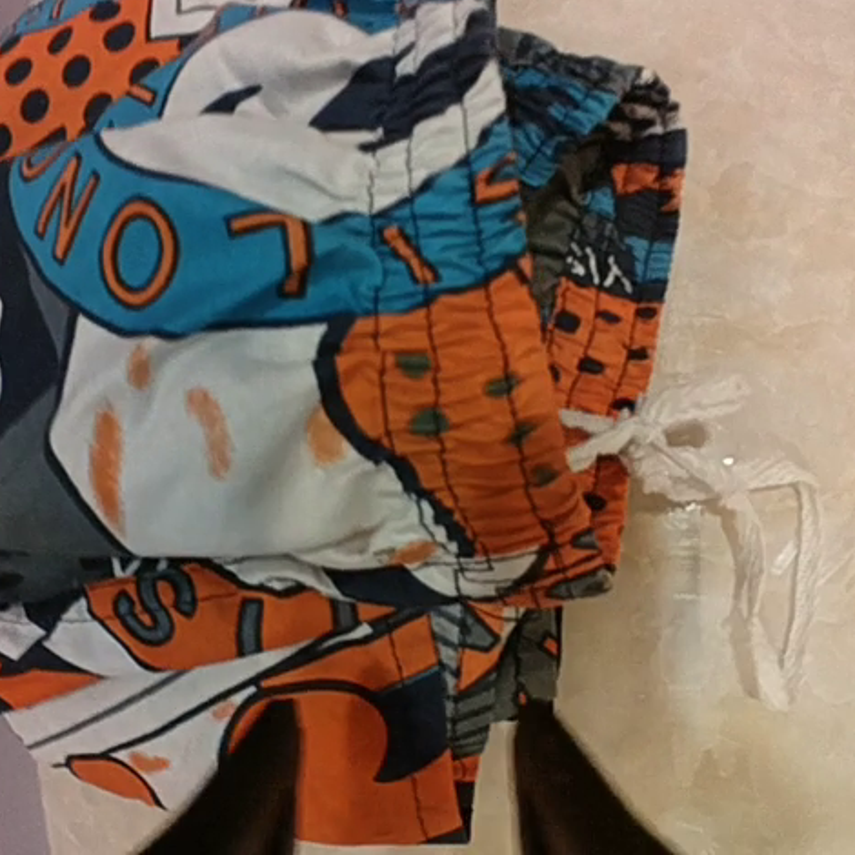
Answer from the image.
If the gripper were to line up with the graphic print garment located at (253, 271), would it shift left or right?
left
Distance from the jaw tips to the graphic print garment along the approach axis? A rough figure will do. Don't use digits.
four centimetres
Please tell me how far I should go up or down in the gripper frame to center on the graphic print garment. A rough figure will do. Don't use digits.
up by seven centimetres
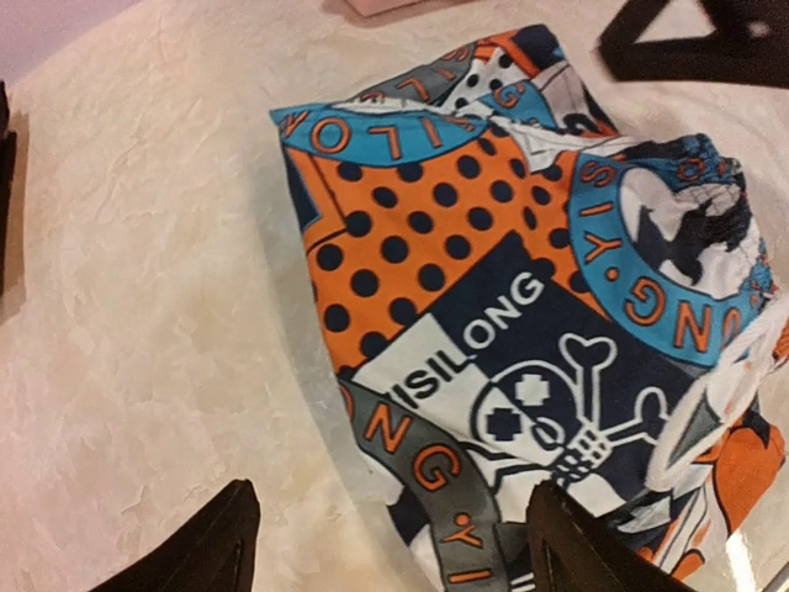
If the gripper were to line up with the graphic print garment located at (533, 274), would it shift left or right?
right
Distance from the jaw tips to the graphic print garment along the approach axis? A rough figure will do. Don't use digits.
twelve centimetres
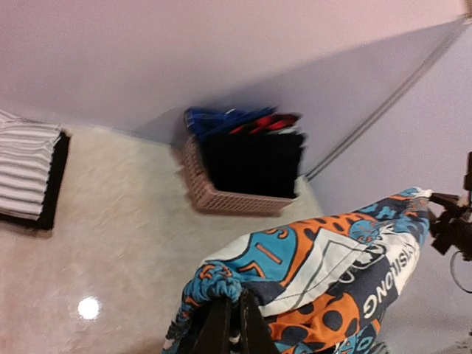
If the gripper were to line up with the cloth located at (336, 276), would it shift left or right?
right
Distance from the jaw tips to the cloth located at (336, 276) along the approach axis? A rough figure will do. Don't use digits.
two centimetres
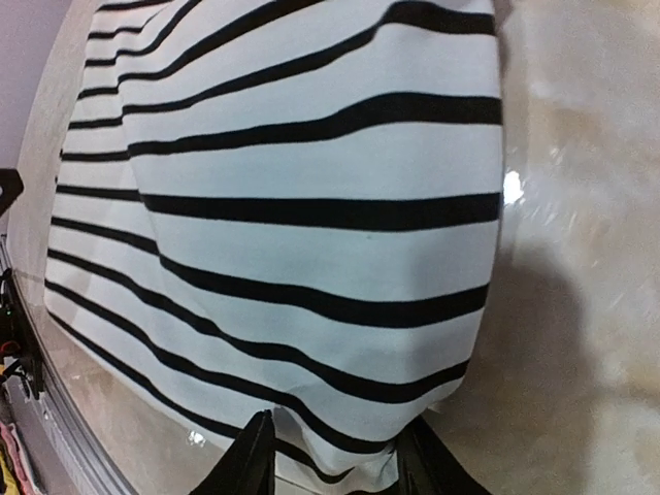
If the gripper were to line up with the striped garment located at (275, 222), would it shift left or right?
left
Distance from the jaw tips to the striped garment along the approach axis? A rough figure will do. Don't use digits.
three centimetres
